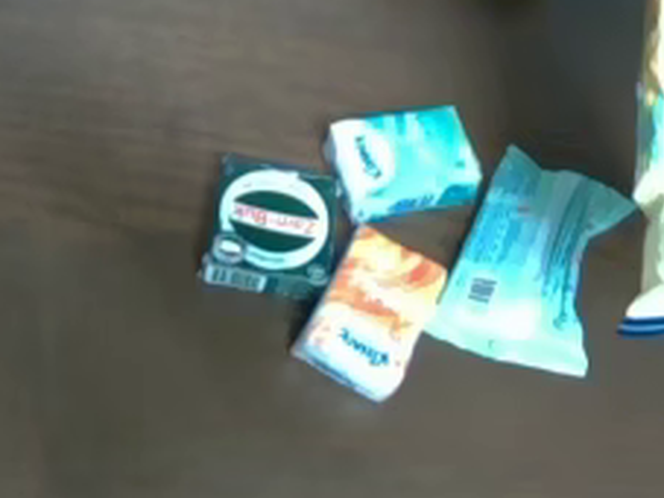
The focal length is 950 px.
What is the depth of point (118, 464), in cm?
45.1
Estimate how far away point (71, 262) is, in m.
0.482
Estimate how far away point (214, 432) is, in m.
0.463
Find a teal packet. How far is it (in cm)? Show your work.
Location: (510, 300)
Opposite edges: (503, 359), (580, 176)
Span in the image = √((580 - 503)² + (359 - 176)²) = 199 px
True span ≈ 10.6 cm
Distance = focal length × true span / span in the image = 950 × 10.6 / 199 = 50.6 cm
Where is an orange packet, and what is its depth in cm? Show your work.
Location: (378, 303)
Opposite edges: (328, 289), (415, 337)
Span in the image = √((415 - 328)² + (337 - 289)²) = 99 px
True span ≈ 4.9 cm
Distance = focal length × true span / span in the image = 950 × 4.9 / 99 = 47.0 cm
